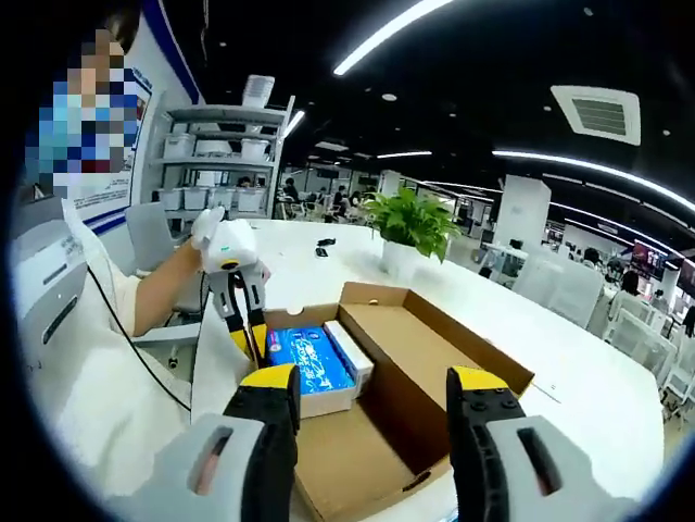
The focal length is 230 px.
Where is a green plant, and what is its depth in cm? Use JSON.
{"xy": [408, 220], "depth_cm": 77.9}
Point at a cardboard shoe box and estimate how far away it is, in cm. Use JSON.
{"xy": [373, 454], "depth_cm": 20.4}
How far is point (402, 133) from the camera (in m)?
4.094
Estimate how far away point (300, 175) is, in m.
5.272
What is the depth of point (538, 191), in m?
4.074
